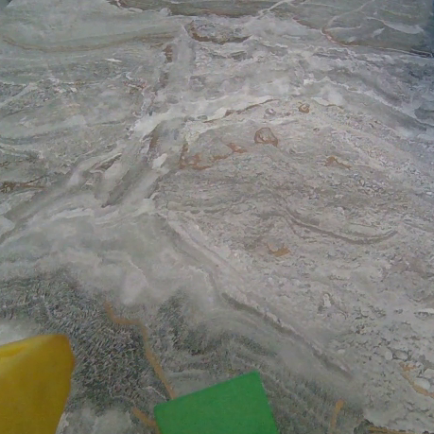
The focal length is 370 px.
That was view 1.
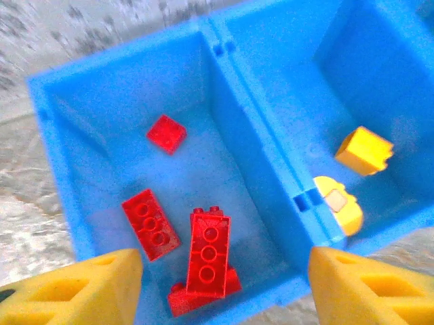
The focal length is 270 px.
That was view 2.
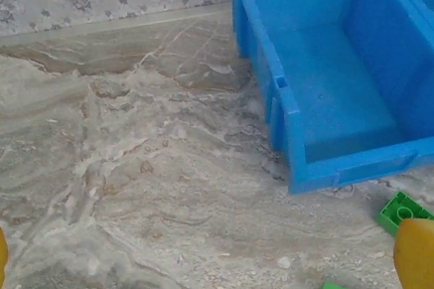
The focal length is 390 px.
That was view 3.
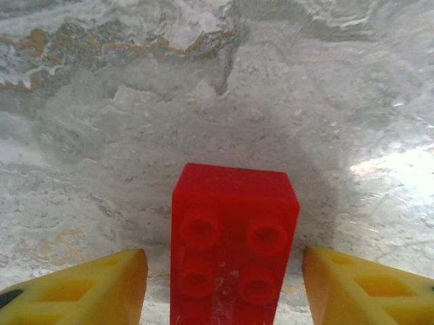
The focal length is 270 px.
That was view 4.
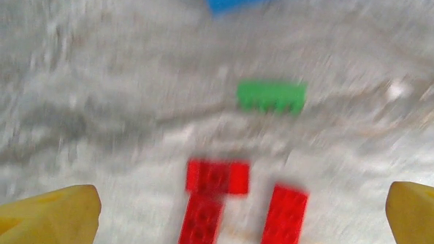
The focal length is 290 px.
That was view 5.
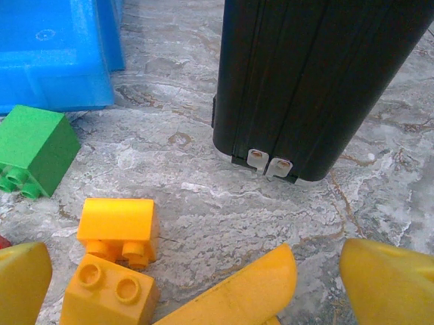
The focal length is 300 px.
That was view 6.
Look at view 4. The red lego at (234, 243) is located 28 mm from the end effector's fingertips.
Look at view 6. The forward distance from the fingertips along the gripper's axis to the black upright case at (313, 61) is 33 mm.
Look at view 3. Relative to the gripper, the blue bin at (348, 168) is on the right.
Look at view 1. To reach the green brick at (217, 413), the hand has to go left.
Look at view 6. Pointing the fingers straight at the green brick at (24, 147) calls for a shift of 88 mm to the left and 5 mm up.
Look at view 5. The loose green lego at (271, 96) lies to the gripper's right.
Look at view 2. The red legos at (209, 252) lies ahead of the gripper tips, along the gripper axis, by 102 mm.
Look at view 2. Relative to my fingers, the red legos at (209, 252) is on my left.
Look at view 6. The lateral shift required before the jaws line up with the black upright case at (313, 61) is 40 mm to the right.
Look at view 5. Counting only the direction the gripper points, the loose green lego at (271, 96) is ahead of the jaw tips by 171 mm.
